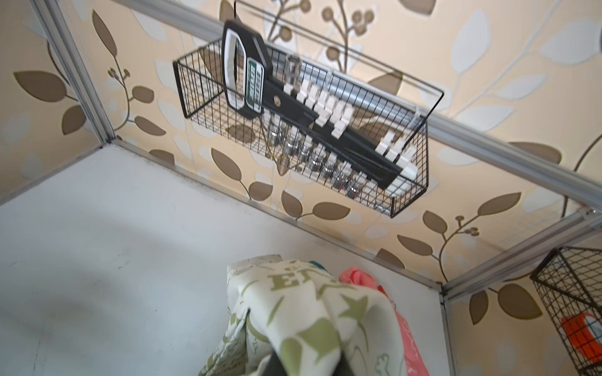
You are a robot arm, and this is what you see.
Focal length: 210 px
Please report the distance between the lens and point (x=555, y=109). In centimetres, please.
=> 32.5 centimetres
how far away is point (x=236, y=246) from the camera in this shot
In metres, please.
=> 0.561 metres
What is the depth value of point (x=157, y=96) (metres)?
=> 0.549 metres
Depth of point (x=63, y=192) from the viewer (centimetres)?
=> 53.4 centimetres
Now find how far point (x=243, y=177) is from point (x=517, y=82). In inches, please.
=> 24.2 inches
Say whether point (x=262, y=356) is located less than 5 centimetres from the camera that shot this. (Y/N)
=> N
